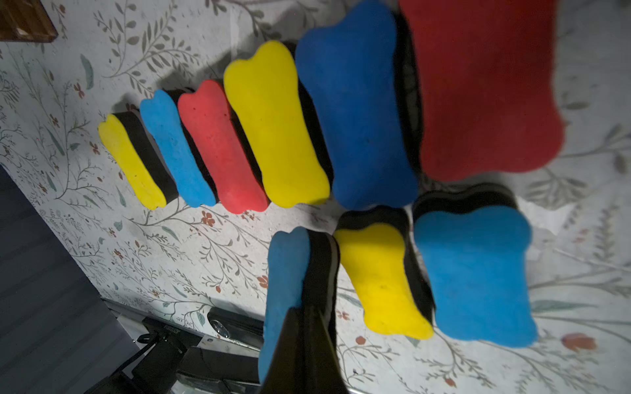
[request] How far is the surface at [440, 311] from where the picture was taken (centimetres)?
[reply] 11.0 cm.
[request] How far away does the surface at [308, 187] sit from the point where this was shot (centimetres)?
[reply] 11.0 cm.
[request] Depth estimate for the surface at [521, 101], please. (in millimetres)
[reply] 64 mm.
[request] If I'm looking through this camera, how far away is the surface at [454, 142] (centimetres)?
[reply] 7.5 cm.
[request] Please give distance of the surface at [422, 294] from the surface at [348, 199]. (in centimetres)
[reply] 6.5 cm.
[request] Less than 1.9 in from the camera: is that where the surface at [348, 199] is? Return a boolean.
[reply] False
